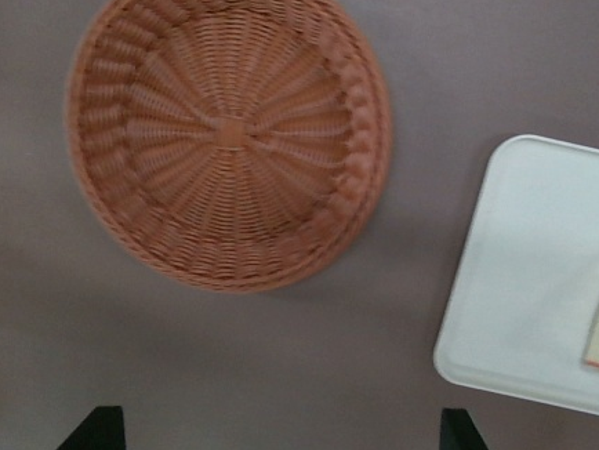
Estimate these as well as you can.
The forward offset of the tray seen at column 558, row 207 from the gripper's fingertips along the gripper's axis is 14.2 in.
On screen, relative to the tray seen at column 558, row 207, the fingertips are lower.
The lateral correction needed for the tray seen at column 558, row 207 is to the right.
